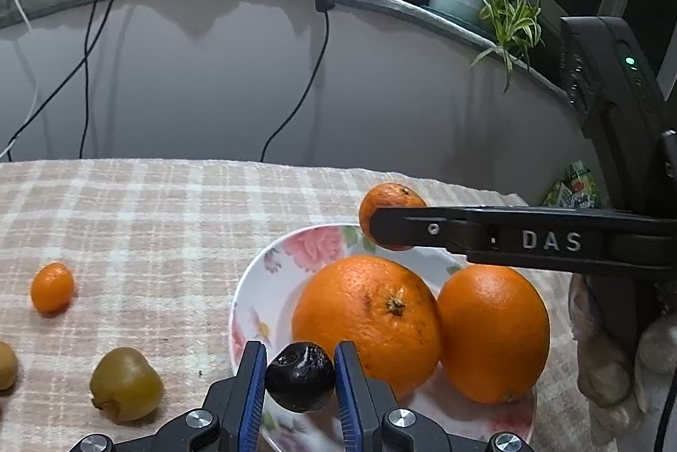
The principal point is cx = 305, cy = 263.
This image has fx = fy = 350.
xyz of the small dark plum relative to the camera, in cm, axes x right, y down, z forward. 0.0, 3.8, 11.2
